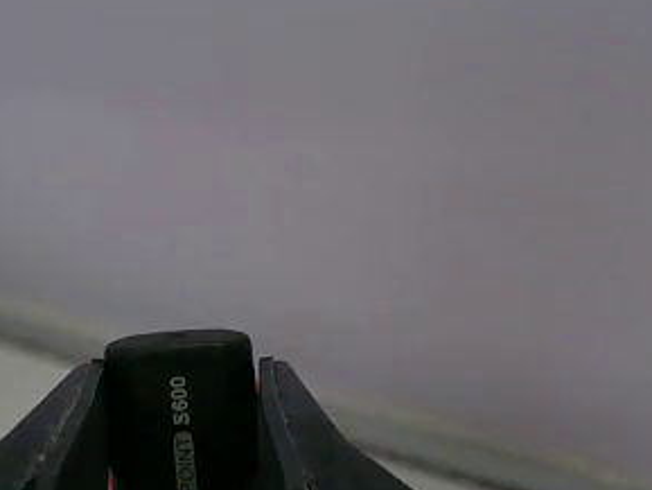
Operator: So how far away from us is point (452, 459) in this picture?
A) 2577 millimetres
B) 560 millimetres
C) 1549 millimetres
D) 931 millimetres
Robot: B)
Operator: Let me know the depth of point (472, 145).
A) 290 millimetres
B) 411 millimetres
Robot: B)
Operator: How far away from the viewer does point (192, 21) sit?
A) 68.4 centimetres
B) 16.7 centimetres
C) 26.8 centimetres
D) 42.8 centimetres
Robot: D)
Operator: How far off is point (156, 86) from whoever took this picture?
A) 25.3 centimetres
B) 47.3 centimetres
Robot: B)
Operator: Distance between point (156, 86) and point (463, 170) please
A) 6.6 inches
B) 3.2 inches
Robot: A)
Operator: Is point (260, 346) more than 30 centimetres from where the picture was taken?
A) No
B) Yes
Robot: B)
